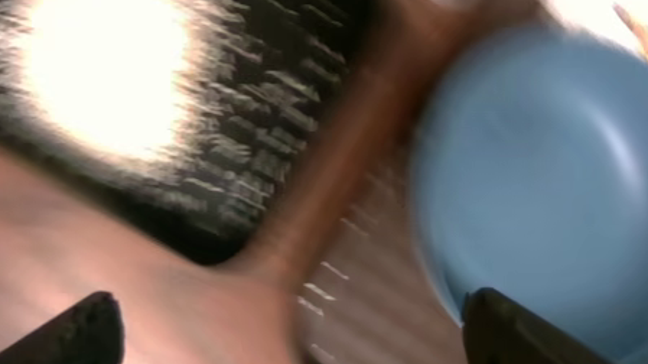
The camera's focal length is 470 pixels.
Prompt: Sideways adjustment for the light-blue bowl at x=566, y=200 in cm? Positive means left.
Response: -19.2

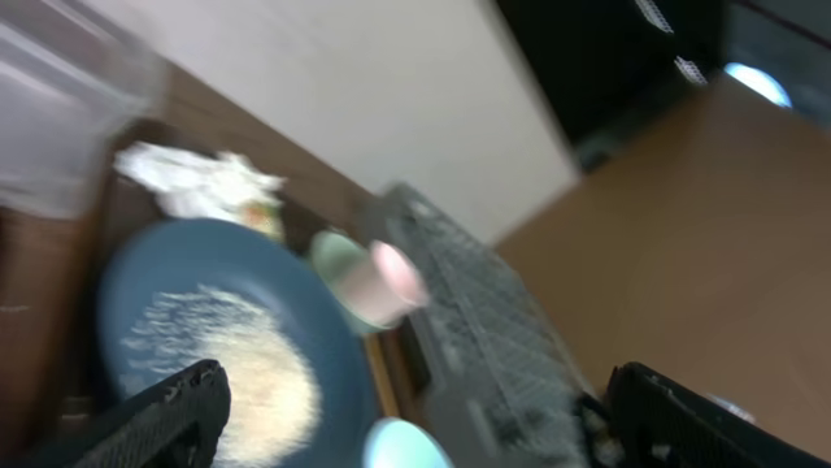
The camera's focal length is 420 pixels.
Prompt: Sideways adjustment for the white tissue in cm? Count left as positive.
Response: 19.6

